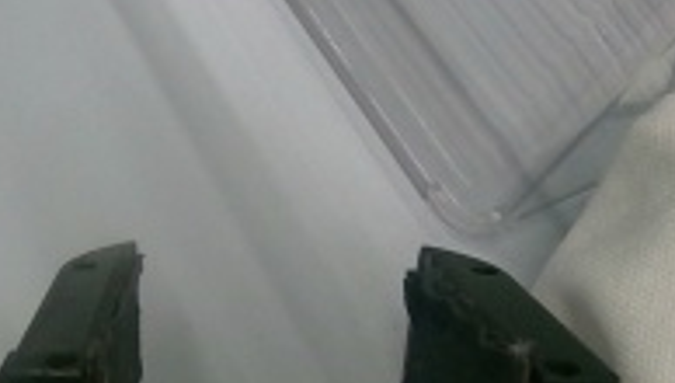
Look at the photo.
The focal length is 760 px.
What's the distance to the spot at (33, 8) from the camera position in centimetres? Answer: 17
From this vantage point, how far off is the spot at (71, 203) in centimetres? Answer: 15
How far does the spot at (568, 33) lie from the point of view of this shot in centimetres? Answer: 21
What depth would a depth sensor at the camera report for the bin seen at (506, 15) in centimetres? Answer: 21
Between the spot at (33, 8) and the spot at (29, 134), what's the distance in centimetres? Answer: 4
